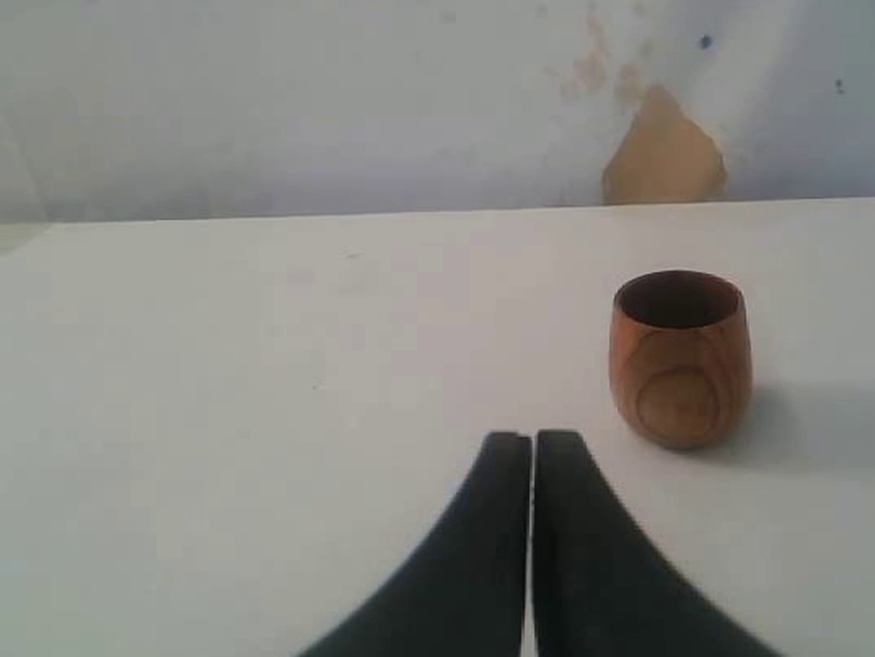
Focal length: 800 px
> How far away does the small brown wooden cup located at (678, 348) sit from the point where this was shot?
38.7 cm
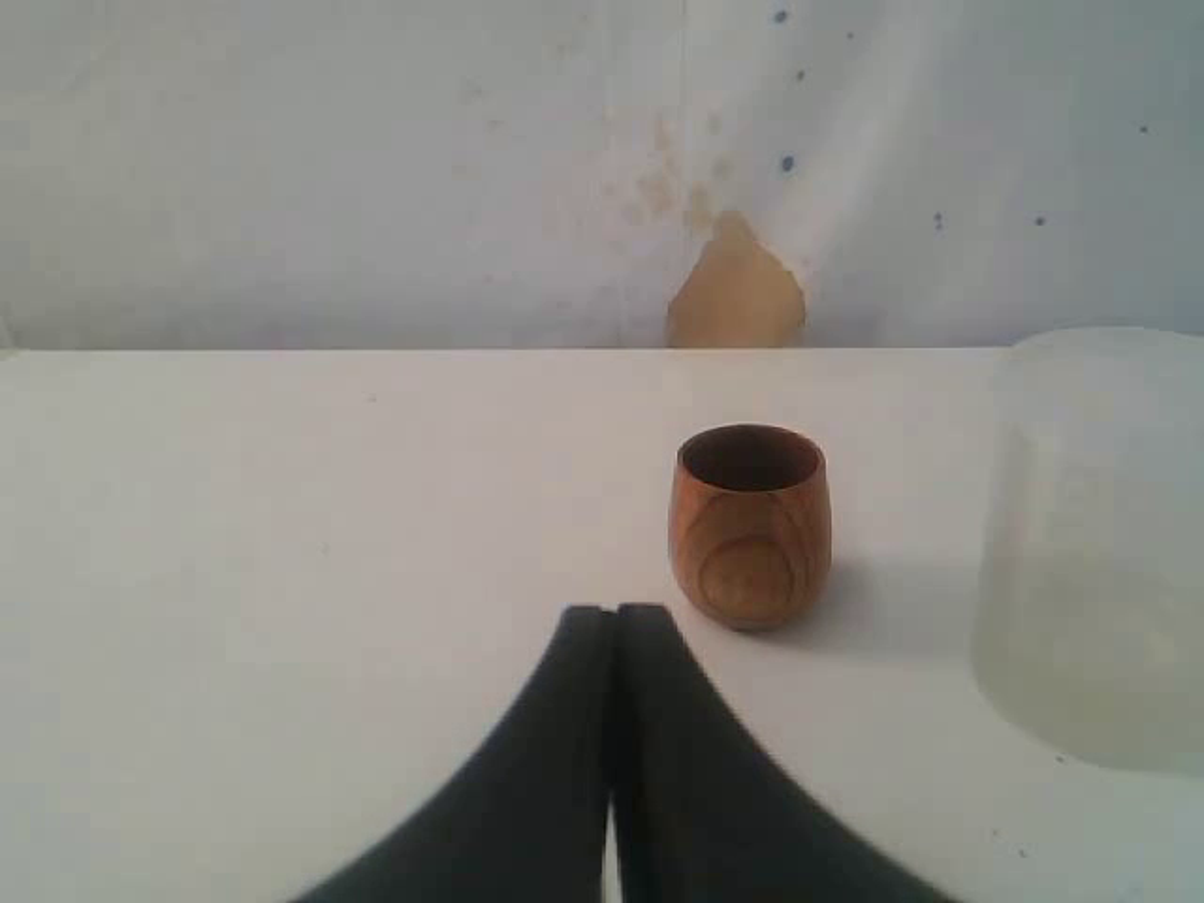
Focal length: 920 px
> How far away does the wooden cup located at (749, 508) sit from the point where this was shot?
39.4 cm
